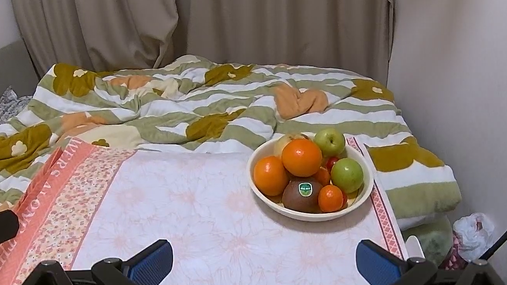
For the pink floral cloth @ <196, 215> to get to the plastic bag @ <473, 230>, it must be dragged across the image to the right.
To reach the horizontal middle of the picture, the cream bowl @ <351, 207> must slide left.
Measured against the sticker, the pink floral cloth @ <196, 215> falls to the left in the image.
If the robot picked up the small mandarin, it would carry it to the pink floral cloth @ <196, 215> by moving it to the left in the frame.
